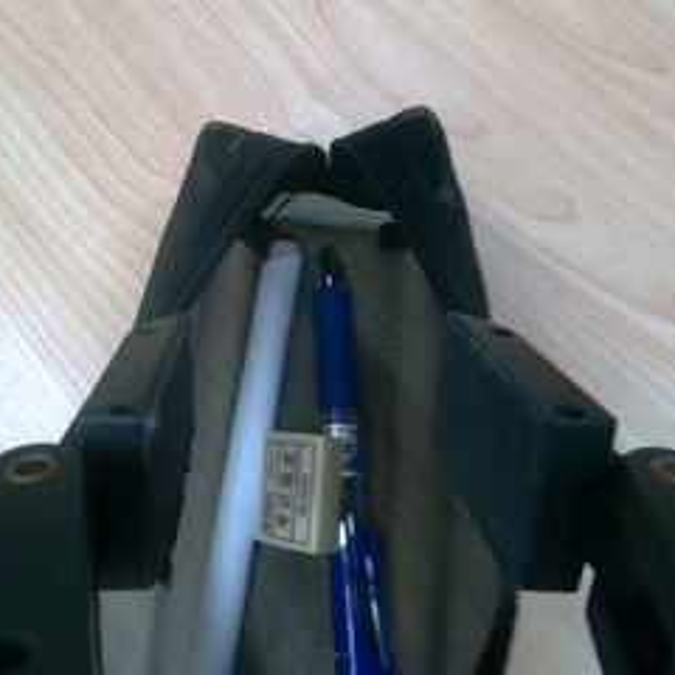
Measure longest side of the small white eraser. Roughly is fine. Approx. 0.03 meters.
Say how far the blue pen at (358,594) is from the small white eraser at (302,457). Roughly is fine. Approx. 0.04 meters.
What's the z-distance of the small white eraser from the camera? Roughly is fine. Approx. 0.18 meters.
